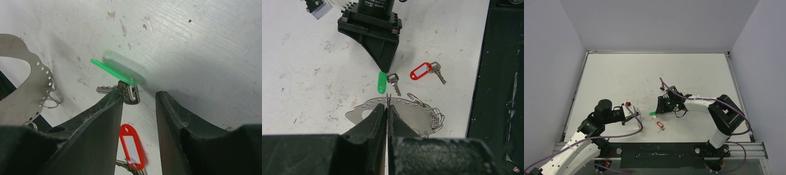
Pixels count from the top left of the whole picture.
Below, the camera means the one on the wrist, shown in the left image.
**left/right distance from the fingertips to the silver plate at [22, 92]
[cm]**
12.7 cm left.

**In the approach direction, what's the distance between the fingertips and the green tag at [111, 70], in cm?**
2.8 cm.

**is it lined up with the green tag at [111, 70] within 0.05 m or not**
Yes.

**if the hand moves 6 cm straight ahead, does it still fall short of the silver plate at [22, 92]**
No.

